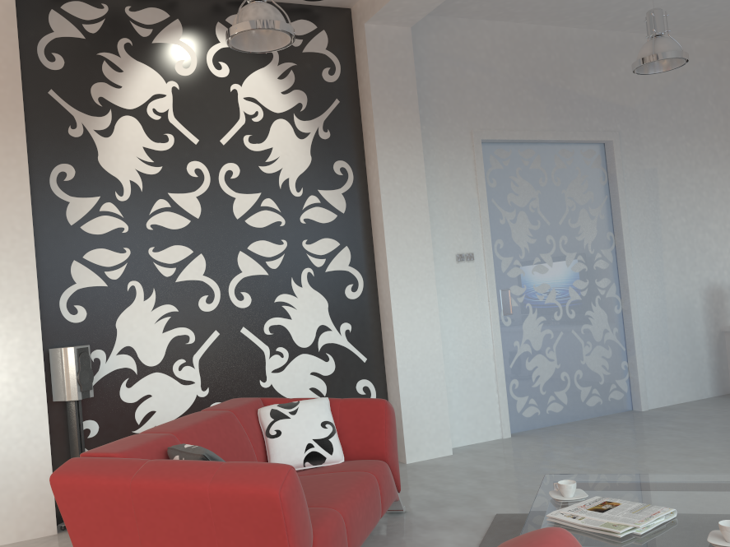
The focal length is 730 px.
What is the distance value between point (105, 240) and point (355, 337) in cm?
192

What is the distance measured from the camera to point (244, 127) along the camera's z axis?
5244 millimetres

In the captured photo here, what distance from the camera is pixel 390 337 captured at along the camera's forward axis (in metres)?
5.47

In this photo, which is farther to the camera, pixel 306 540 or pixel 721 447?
pixel 721 447

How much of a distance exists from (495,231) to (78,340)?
11.3 ft

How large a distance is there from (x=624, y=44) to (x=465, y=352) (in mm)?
3364

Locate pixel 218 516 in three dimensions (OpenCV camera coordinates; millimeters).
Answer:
(-504, 838, 2495)

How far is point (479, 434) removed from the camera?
19.4ft

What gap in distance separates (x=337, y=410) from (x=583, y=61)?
4.32m

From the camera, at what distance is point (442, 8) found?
588 cm

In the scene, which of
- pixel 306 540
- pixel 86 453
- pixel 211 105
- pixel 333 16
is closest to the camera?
pixel 306 540

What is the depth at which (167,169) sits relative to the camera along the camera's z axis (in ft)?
16.4

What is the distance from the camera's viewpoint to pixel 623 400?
6.69 metres

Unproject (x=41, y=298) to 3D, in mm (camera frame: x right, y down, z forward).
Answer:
(-2055, 162, 4585)

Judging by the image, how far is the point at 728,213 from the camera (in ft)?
24.0

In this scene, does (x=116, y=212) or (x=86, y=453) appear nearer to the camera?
(x=86, y=453)

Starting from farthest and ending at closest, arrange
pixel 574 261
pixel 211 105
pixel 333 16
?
1. pixel 574 261
2. pixel 333 16
3. pixel 211 105

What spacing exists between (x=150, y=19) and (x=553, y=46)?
3.51m

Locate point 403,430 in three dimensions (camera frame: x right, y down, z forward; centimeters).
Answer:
(28, 116, 539)

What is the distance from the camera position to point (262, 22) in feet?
12.6

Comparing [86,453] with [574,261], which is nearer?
[86,453]

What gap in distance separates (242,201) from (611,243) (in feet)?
11.6

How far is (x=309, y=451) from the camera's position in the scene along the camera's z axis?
12.4ft
